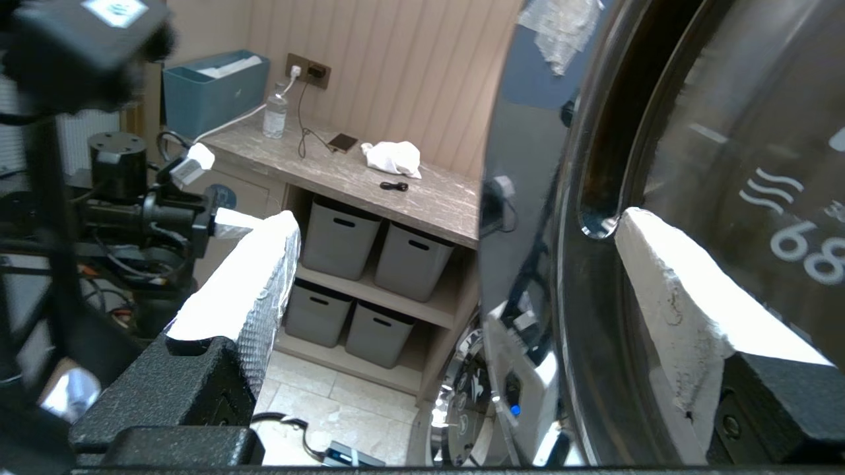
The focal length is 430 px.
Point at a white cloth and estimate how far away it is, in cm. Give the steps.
Position in the image: (394, 158)
Edge pixels: (365, 160), (420, 160)
Size in the image = 420 - 365 = 55 px
Actual size ≈ 21.3 cm
Distance = focal length * actual size / size in the image = 430 * 21.3 / 55 = 166.5 cm
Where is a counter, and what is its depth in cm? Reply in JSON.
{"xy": [369, 179], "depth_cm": 149.8}
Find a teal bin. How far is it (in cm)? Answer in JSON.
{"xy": [214, 90], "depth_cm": 129.7}
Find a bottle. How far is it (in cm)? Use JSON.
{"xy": [274, 113], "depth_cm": 145.0}
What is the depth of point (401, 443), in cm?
167.3
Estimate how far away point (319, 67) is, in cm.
163.4
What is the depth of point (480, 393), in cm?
112.6
